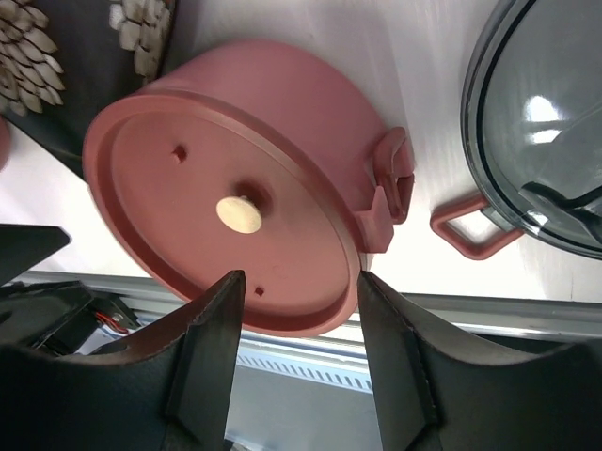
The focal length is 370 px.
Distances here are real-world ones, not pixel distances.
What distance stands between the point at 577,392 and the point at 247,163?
12.5cm

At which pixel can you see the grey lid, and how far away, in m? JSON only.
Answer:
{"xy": [550, 122], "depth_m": 0.137}

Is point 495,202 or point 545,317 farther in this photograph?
point 545,317

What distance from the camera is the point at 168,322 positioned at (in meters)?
0.092

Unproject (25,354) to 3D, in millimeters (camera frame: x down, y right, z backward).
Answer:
(13, -30, -39)

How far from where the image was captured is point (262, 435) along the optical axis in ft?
2.137

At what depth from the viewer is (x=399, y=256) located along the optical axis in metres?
0.233

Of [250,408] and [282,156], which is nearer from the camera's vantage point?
[282,156]

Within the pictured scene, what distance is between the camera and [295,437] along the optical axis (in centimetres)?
58.1

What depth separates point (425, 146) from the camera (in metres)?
0.177

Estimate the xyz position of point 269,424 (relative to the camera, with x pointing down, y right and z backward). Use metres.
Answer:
(0.315, -0.057, -0.590)

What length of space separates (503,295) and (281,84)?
178 mm

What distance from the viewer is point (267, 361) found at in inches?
16.59

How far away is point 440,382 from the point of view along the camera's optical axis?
0.061 m

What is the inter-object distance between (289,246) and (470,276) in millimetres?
121

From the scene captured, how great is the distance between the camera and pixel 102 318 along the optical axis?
20.63 inches

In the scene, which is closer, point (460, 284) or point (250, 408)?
point (460, 284)
